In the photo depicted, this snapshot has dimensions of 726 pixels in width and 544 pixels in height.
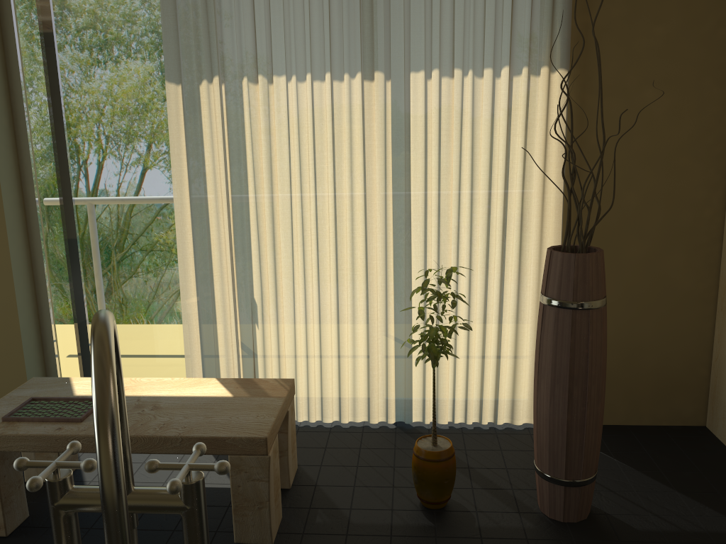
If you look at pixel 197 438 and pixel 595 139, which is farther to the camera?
pixel 595 139

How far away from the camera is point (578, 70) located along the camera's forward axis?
2.67 m

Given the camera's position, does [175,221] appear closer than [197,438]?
No

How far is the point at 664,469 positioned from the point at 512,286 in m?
0.97

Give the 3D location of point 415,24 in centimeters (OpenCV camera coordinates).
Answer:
(22, -100, 265)

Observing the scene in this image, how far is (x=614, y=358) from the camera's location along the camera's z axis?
9.54 feet

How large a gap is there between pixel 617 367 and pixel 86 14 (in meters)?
2.97

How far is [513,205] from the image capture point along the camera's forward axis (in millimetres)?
2755

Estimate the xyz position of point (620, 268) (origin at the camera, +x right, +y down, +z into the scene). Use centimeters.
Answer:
(115, 3, 282)

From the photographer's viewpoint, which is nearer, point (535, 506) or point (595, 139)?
point (535, 506)

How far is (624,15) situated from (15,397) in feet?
9.51

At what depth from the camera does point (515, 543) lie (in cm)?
213

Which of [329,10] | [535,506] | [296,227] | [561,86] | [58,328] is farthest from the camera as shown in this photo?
[58,328]

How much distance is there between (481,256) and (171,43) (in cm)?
165

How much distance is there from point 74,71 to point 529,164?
217 cm

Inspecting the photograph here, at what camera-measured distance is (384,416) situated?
3.01m

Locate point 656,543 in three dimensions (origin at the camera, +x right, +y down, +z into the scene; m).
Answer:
(0.99, 0.95, 2.11)

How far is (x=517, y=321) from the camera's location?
9.40ft

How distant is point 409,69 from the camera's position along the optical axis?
2.67m

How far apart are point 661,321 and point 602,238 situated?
476 mm

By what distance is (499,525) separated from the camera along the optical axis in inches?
87.8

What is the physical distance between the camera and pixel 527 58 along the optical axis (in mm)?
2646

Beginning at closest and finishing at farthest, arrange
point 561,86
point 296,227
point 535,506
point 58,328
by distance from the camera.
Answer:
point 561,86, point 535,506, point 296,227, point 58,328
